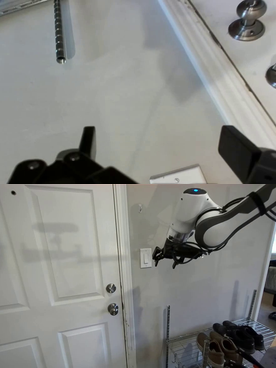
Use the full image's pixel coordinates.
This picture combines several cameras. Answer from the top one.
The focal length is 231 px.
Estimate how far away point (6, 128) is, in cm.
50.4
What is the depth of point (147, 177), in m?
0.376
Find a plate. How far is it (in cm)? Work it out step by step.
Pixel: (181, 176)
Opposite edges: (151, 176), (203, 174)
Size in pixels = √((203 − 151)² + (176 − 174)²) = 52 px
Physical size ≈ 7.9 cm
Distance from the camera = focal length × physical size / size in pixels = 231 × 7.9 / 52 = 35.1 cm
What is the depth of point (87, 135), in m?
0.141
